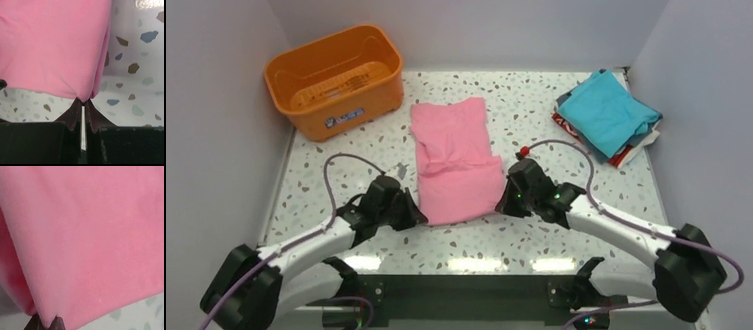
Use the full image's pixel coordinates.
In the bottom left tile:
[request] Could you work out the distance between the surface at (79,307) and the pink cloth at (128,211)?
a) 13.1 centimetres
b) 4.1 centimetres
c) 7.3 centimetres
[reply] c)
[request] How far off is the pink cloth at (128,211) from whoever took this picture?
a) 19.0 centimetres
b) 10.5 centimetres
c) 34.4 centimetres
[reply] a)
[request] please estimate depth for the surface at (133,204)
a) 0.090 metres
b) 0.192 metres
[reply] b)
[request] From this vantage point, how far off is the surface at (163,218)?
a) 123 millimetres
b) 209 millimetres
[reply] b)
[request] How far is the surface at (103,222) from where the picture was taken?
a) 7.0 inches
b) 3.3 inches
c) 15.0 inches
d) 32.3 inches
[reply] a)
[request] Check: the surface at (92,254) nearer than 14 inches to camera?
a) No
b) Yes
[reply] b)
